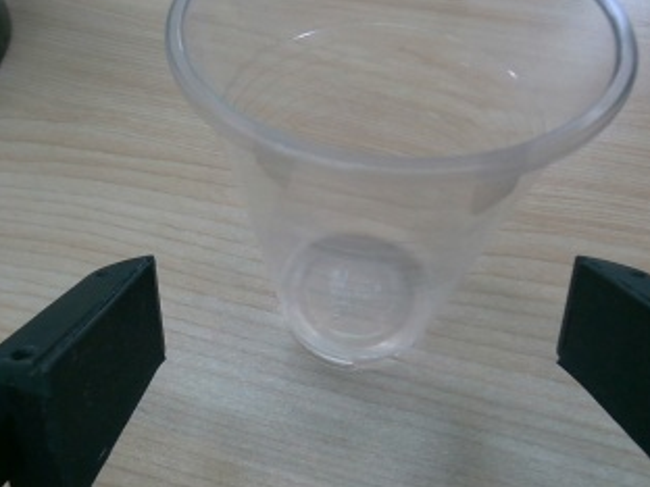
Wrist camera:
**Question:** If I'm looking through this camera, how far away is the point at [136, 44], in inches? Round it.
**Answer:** 9 inches

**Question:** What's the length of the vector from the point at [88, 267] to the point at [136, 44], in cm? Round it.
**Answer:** 13 centimetres

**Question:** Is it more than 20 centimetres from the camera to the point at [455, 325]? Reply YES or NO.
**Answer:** NO

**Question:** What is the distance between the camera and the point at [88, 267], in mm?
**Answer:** 156 millimetres

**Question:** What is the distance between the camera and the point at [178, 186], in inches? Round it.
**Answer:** 7 inches

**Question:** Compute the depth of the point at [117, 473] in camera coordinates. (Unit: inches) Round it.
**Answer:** 5 inches

